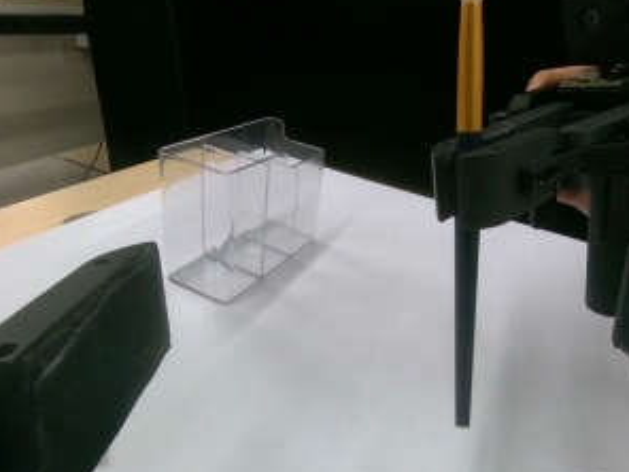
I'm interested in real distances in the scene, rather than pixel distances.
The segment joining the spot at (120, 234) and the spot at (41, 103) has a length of 139.6cm.
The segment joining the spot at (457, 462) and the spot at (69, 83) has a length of 172.9cm.
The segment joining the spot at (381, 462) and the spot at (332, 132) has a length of 90.6cm.
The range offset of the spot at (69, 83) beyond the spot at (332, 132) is 51.3cm.
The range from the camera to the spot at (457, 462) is 23.4cm.
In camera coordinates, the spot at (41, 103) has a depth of 152.0cm.
